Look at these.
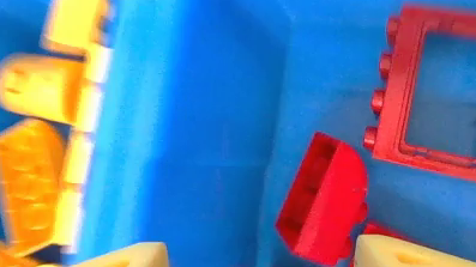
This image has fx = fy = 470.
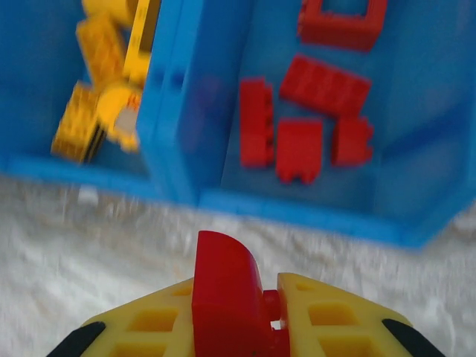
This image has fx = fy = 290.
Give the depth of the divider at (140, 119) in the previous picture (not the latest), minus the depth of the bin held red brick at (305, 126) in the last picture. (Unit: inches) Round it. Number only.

-3

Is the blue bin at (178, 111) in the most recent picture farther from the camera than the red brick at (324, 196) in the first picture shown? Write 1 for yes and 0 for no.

0

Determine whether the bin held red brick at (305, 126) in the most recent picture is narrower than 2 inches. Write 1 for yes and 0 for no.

1

